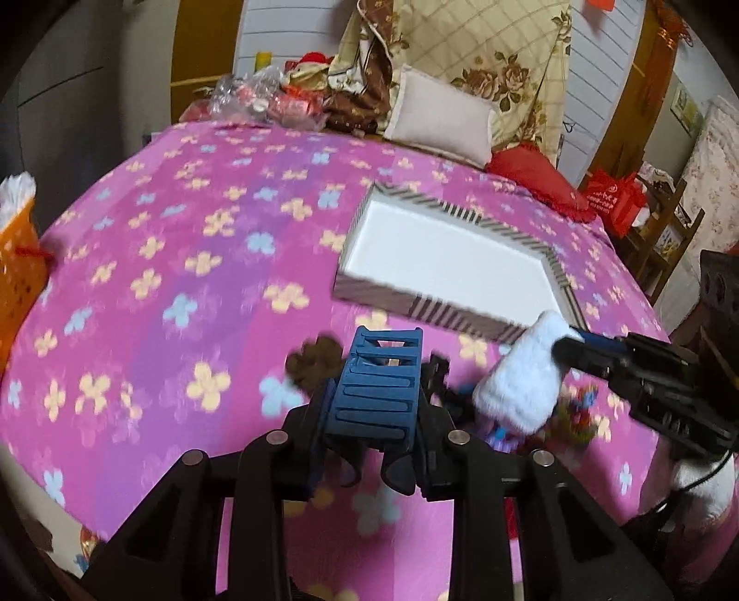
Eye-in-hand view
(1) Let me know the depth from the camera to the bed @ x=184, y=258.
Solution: about 27.6 cm
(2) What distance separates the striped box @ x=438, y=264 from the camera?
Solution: about 36.0 cm
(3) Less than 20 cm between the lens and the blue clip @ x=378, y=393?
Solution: yes
